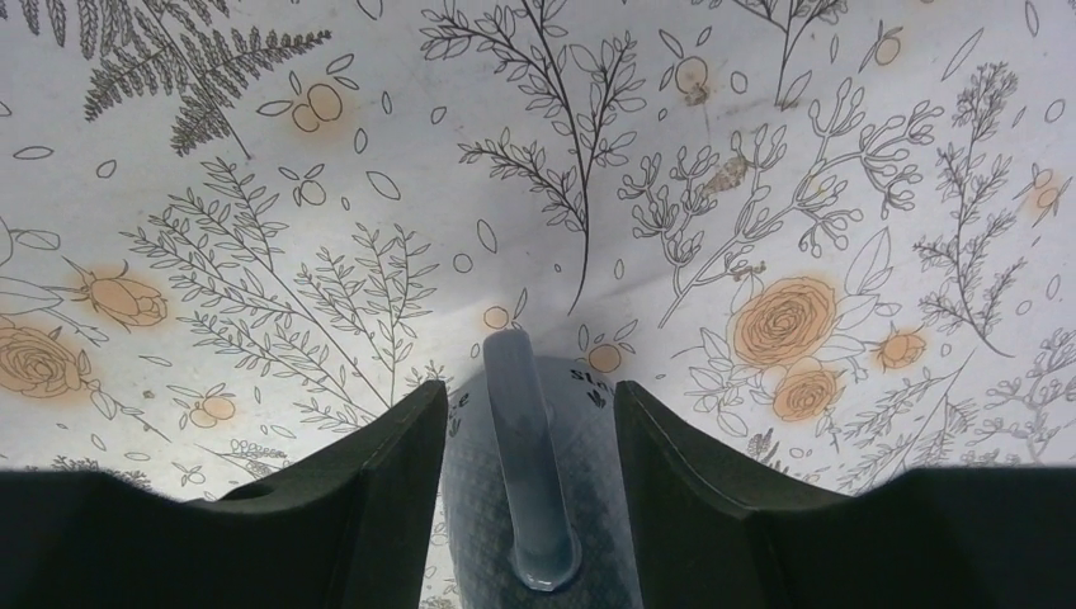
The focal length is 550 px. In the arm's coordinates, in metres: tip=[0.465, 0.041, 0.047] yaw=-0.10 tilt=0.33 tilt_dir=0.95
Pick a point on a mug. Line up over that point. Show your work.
Mug: pixel (533, 534)
Where the gripper would land: (532, 378)
Error right in the image: about -0.005 m
Error up in the image: about -0.017 m
Image right, in the arm's axes = (cos(yaw), sin(yaw)) = (cos(-0.10), sin(-0.10)) = (0.995, -0.100)
Image up, in the arm's axes = (-sin(yaw), cos(yaw)) = (0.100, 0.995)
Move = error right * image right + error up * image up = -0.005 * (0.995, -0.100) + (-0.017) * (0.100, 0.995) = (-0.007, -0.016) m
New position = tip + move = (0.465, 0.041) + (-0.007, -0.016) = (0.458, 0.025) m
Length of the move = sqrt((-0.007)^2 + (-0.016)^2) = 0.017 m
Lined up to begin with (within 0.02 m)? 0.017 < 0.02, so yes
